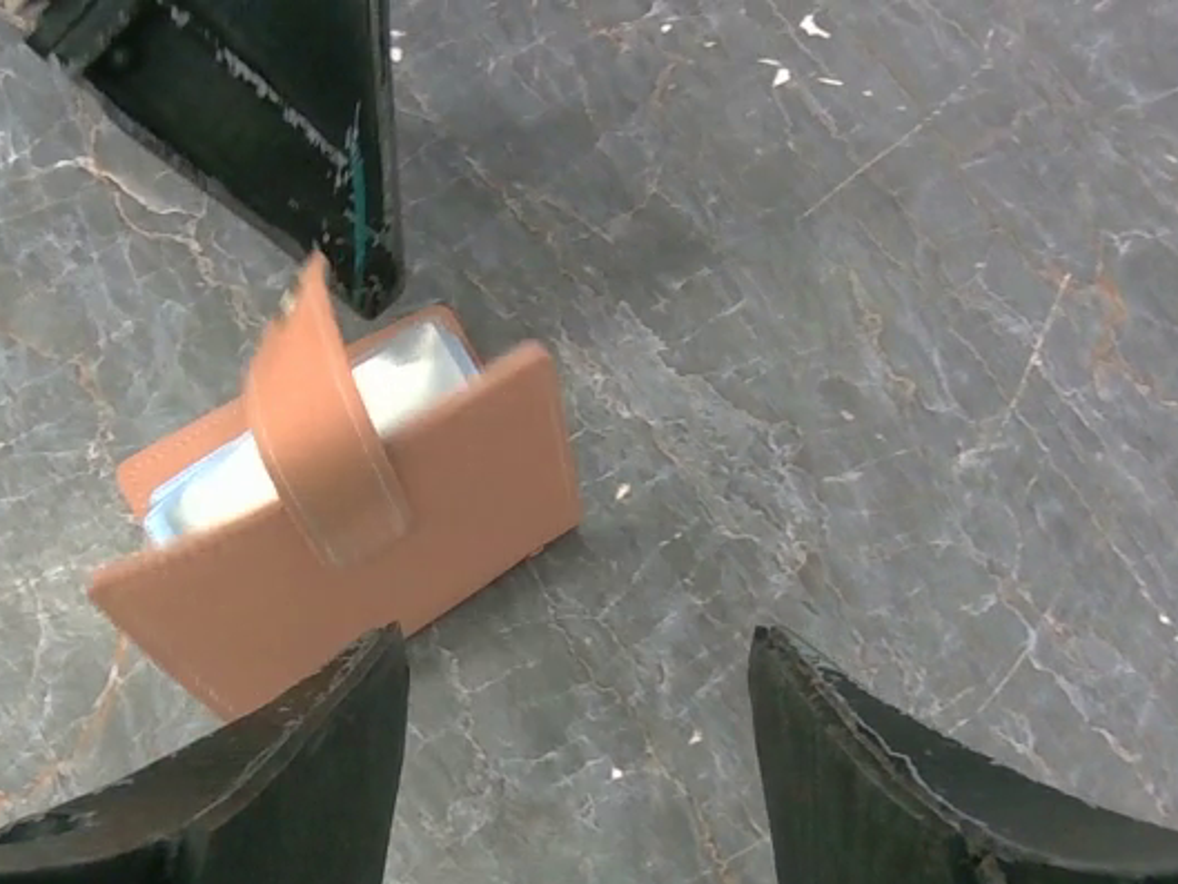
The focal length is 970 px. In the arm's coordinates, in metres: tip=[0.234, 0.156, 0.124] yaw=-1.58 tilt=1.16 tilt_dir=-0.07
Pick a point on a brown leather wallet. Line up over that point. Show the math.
Brown leather wallet: pixel (319, 573)
Going straight down, the gripper lands at: (523, 713)
Offset right in the picture ≈ -0.048 m
Offset up in the picture ≈ 0.025 m
Picture right, in the arm's axes = (cos(yaw), sin(yaw)) = (cos(-1.58), sin(-1.58)) = (-0.009, -1.000)
Picture up, in the arm's axes = (-sin(yaw), cos(yaw)) = (1.000, -0.009)
Move = offset right * picture right + offset up * picture up = -0.048 * (-0.009, -1.000) + 0.025 * (1.000, -0.009) = (0.025, 0.048) m
New position = tip + move = (0.234, 0.156) + (0.025, 0.048) = (0.259, 0.204) m
Length of the move = sqrt(0.025^2 + 0.048^2) = 0.054 m
Lined up before moving (within 0.02 m)? 0.054 >= 0.02, so no
